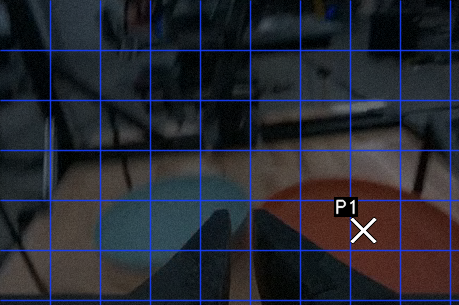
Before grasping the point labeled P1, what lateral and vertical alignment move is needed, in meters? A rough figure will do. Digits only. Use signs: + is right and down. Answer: (0.15, 0.14)
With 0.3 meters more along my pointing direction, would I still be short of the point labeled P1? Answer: nope
